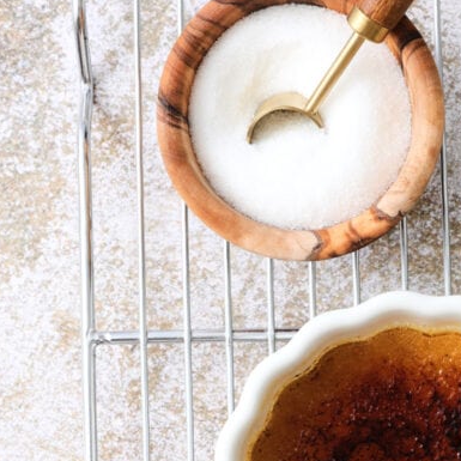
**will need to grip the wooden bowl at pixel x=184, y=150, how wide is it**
8.4 cm.

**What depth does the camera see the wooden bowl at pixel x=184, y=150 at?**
54.8 cm.

